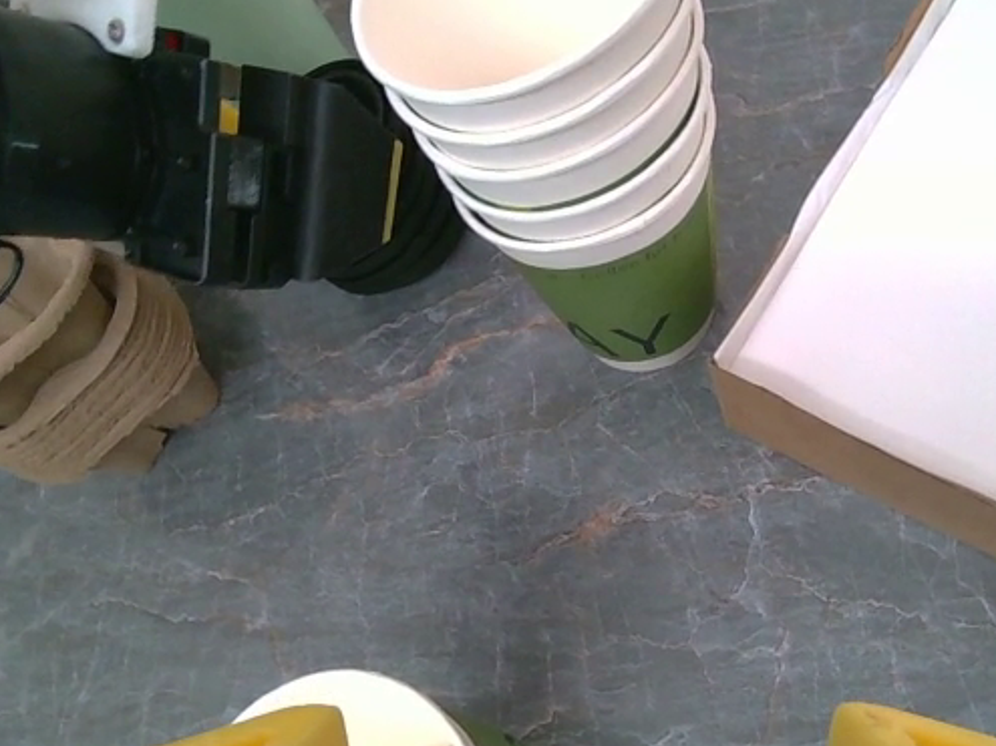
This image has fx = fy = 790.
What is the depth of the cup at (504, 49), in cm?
19.7
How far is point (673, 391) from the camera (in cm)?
33.1
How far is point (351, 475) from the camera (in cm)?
36.0
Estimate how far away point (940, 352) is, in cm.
25.7
